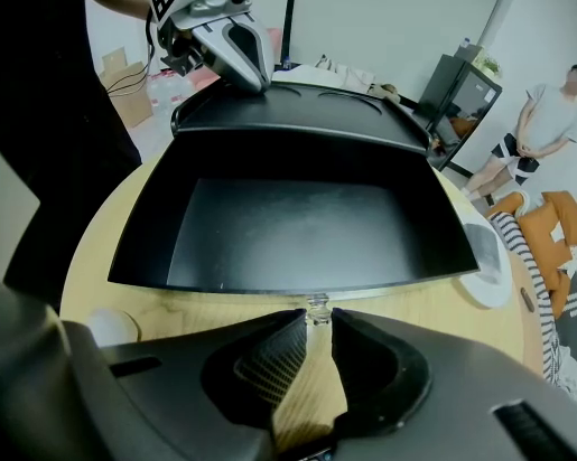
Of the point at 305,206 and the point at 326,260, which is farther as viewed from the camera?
the point at 305,206

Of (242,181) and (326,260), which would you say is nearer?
(326,260)

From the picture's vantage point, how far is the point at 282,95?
164mm

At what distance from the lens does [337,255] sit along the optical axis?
0.136 metres

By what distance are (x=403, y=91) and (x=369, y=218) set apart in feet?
6.543

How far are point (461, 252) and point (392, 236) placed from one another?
65 millimetres

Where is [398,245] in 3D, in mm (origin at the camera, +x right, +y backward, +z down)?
(101, -136, 15)

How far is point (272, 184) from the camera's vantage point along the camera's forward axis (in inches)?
6.84

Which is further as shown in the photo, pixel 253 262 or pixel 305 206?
pixel 305 206

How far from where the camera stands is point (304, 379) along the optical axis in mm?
97

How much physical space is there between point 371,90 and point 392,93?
0.211 meters

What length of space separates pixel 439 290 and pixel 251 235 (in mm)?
189

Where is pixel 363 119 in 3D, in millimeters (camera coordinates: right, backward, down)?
(74, -144, -116)

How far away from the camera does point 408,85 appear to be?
3.514 ft

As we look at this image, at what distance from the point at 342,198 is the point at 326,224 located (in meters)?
0.040

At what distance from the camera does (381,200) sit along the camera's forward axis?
0.551 ft

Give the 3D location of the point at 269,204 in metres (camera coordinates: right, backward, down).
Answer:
(-0.018, -0.161, -0.025)

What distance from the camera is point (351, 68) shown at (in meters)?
1.093

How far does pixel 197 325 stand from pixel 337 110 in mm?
236

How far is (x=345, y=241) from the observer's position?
140 mm

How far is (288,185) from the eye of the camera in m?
0.173
